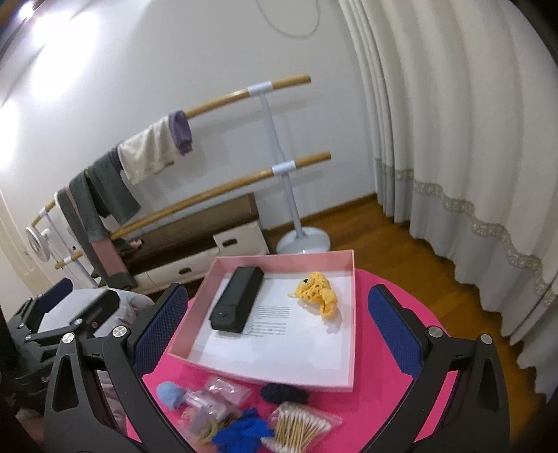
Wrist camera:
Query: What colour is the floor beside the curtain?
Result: The floor is brown.
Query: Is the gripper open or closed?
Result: It is open.
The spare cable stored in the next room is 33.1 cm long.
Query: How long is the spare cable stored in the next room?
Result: The spare cable is 33.1 cm long.
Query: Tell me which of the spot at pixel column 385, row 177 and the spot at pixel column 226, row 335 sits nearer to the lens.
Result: spot at pixel column 226, row 335
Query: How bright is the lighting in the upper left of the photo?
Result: Very bright, with glare.
